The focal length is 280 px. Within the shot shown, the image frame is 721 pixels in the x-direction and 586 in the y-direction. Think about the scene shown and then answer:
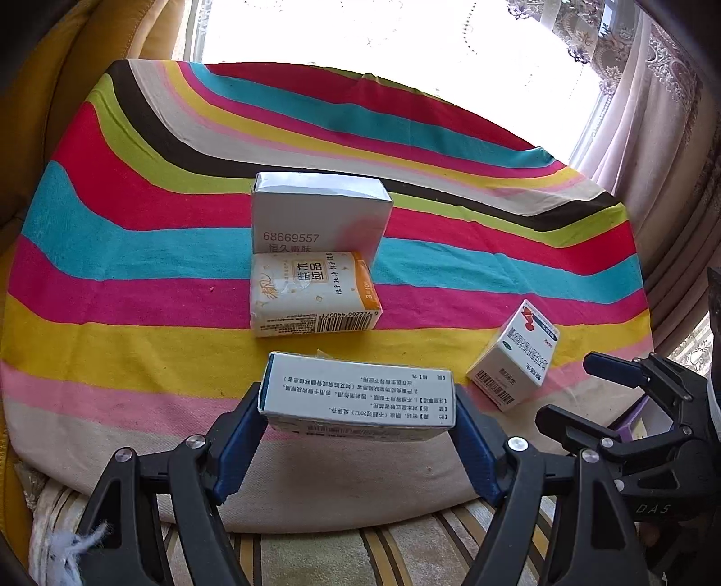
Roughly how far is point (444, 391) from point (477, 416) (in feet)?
0.056

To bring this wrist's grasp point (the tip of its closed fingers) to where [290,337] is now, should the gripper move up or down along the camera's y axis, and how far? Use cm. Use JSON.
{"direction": "up", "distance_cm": 2.0}

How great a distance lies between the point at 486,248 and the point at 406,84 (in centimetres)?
41.0

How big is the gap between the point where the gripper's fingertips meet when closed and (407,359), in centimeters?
5.3

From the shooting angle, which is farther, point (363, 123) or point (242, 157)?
point (363, 123)

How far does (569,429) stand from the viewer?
0.341ft

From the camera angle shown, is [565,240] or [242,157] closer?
[242,157]

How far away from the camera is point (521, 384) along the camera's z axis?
141 mm

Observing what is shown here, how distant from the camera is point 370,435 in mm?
103

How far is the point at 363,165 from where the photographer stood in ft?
1.231

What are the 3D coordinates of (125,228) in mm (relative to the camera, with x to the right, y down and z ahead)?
(-211, -76, 181)

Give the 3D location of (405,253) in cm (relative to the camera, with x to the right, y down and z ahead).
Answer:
(4.5, -5.3, 24.4)

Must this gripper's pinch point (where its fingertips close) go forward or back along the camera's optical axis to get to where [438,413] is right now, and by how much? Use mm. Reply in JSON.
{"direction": "back", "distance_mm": 35}

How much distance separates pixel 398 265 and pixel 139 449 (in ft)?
0.738

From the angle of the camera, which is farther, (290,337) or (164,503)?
(290,337)

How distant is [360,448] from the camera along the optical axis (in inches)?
5.14

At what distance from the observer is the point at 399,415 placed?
0.094 metres

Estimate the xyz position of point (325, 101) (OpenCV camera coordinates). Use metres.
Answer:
(-0.056, -0.389, 0.404)

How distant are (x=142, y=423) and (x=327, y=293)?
128 millimetres

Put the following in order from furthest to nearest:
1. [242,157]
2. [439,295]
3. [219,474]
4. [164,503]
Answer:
[242,157] > [439,295] > [164,503] > [219,474]

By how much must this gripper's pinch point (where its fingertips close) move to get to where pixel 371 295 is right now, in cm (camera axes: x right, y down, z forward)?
(0.9, -4.4, 3.1)

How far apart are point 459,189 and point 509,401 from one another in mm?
386

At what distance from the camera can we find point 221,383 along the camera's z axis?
0.134m

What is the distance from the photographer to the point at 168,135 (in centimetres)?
22.9

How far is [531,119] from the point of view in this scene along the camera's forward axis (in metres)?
0.465

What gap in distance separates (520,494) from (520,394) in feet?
0.368

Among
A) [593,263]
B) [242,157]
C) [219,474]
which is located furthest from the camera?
[593,263]
